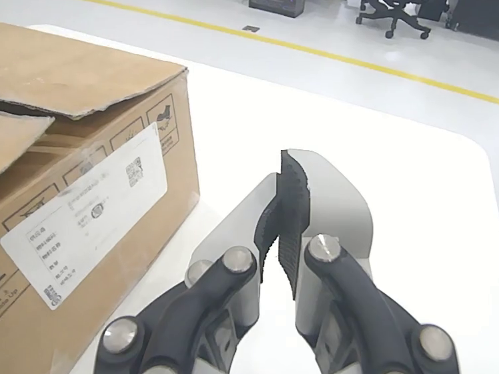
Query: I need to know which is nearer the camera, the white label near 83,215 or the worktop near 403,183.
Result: the white label
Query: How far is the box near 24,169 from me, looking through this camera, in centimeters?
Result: 17.3 centimeters
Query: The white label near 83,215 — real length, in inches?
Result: 4.9 inches
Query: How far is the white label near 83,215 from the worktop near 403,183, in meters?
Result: 0.386 meters
